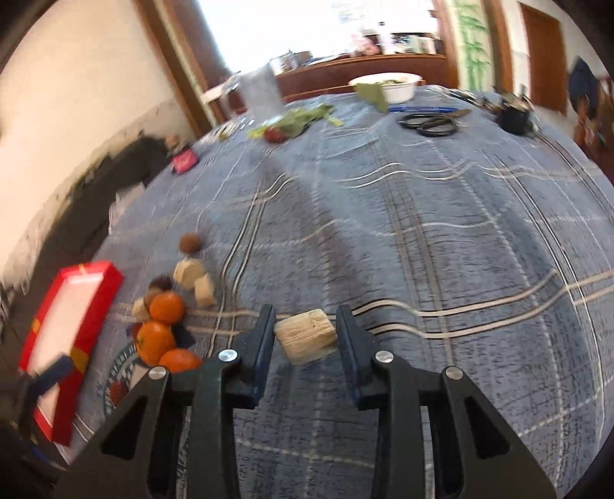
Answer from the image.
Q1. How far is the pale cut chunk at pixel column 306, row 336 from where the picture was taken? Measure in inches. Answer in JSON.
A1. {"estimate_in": 4.1}

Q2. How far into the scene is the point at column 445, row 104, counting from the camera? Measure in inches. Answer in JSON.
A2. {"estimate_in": 12.8}

